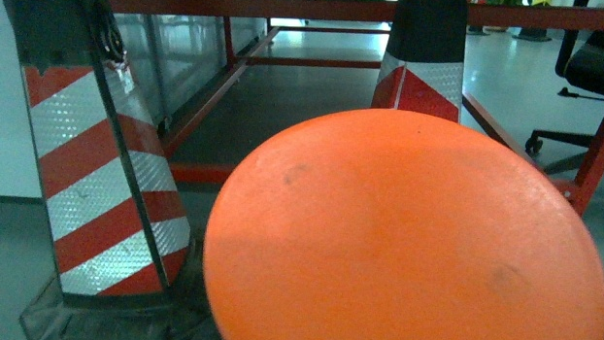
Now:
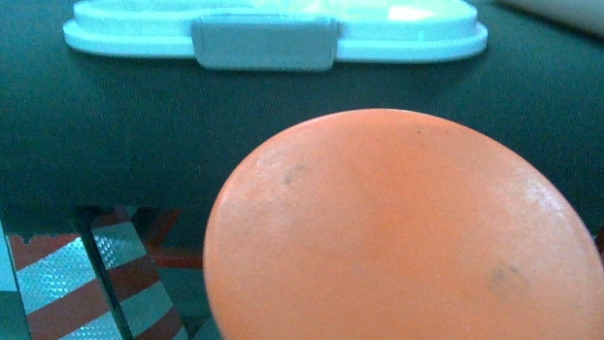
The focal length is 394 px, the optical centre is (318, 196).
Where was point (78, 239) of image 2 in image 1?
[90, 74]
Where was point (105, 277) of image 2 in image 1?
[114, 116]
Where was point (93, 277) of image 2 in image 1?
[104, 116]
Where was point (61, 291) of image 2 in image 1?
[73, 131]
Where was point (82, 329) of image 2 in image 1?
[91, 176]
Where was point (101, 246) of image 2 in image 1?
[112, 88]
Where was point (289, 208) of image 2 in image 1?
moved
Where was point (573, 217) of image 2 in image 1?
on the gripper
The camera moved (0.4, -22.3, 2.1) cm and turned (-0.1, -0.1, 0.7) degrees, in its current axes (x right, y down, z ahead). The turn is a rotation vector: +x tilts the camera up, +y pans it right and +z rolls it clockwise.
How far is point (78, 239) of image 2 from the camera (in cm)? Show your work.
In image 1: (90, 74)
Lens distortion: small
Without the rotation = (90, 74) rotated by (0.1, 0.1, -0.7) degrees = (89, 76)
Parallax in y = 76 - 239 = -163 px
Pixels from centre = 76 - 196 = -120 px
Depth = (focal length · move down - pixels from centre · move ahead) / parallax = (394 · (-22.3) - (-120) · 2.1) / (-163) = (-8786.2 - (-252)) / (-163) = -8534.2 / (-163) = 52.4 cm
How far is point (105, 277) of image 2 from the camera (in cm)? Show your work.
In image 1: (114, 116)
Lens distortion: small
Without the rotation = (114, 116) rotated by (0.1, 0.1, -0.7) degrees = (114, 118)
Parallax in y = 118 - 277 = -159 px
Pixels from centre = 118 - 196 = -78 px
Depth = (focal length · move down - pixels from centre · move ahead) / parallax = (394 · (-22.3) - (-78) · 2.1) / (-159) = (-8786.2 - (-163.8)) / (-159) = -8622.4 / (-159) = 54.2 cm
